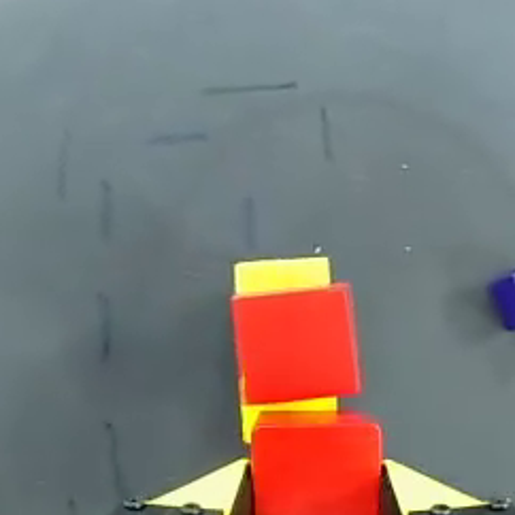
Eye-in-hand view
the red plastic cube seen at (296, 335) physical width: 31 mm.
